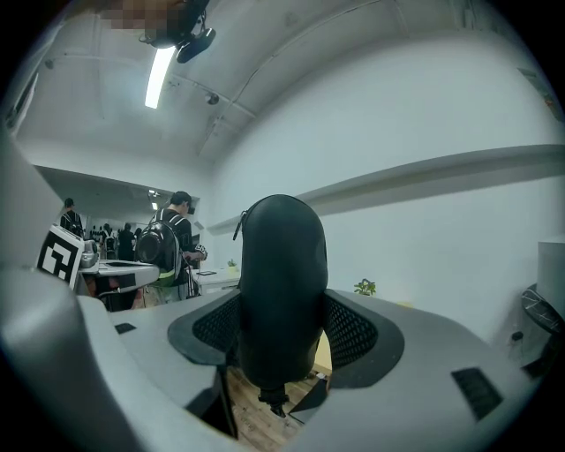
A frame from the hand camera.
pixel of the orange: orange not found
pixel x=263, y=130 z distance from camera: 5.1 feet
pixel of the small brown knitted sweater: small brown knitted sweater not visible
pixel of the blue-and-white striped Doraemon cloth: can't see any blue-and-white striped Doraemon cloth
